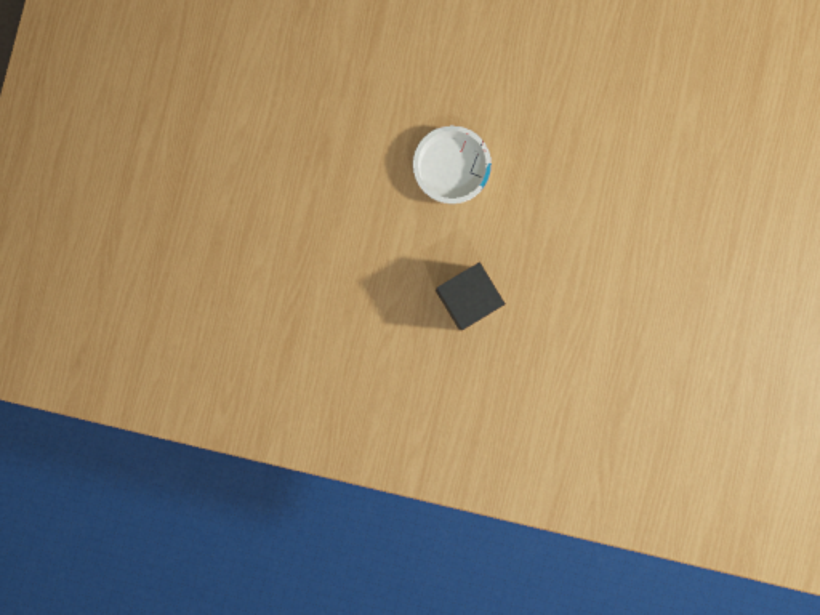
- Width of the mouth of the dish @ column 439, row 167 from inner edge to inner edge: 2.8 inches
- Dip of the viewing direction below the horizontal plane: 88 degrees
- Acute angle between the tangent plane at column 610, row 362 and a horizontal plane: 0 degrees
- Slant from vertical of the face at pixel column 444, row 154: 90 degrees
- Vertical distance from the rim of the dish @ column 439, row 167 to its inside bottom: 0.6 inches
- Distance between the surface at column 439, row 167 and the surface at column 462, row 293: 5.7 inches
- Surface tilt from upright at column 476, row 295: 90 degrees
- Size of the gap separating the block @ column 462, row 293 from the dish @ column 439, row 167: 2.6 inches
